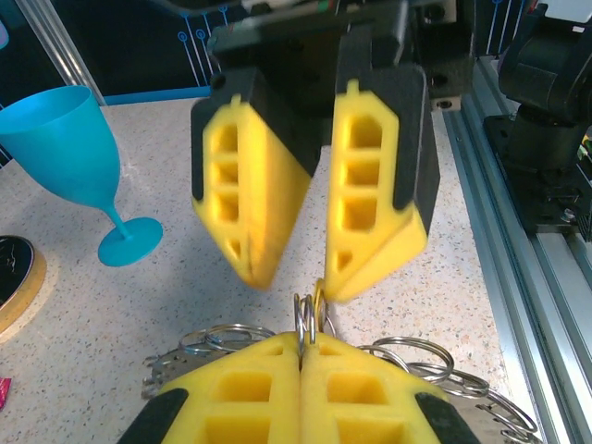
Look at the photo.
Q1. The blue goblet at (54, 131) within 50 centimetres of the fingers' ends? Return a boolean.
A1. true

